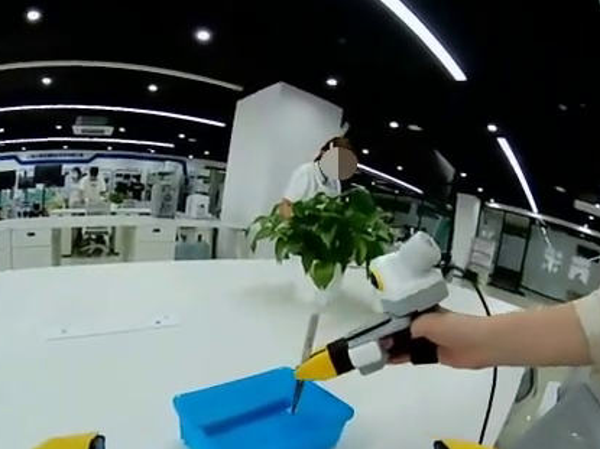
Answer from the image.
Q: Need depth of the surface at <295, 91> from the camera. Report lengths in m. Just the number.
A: 3.13
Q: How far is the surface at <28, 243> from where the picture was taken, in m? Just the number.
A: 1.71
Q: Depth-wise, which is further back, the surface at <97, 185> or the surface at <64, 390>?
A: surface at <97, 185>
